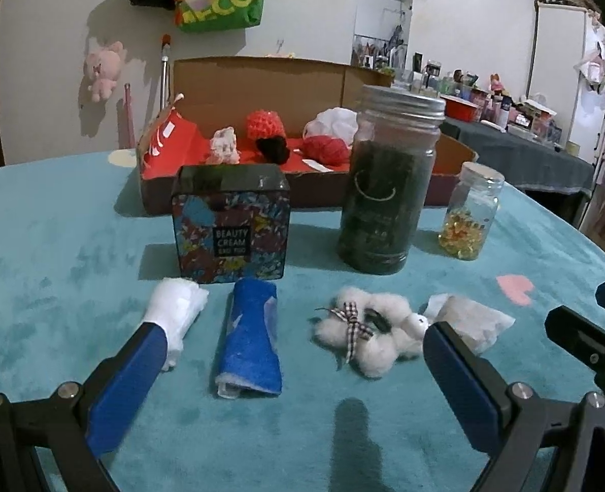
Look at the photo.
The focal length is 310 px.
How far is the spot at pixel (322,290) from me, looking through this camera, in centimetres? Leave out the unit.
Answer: 19.9
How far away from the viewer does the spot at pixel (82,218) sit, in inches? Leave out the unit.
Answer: 9.4
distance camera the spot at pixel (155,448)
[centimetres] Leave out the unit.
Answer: 9.8
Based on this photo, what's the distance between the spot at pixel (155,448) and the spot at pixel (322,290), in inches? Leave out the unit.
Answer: 5.4
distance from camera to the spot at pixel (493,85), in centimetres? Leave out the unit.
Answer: 134.0
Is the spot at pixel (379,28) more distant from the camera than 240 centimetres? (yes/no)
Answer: No
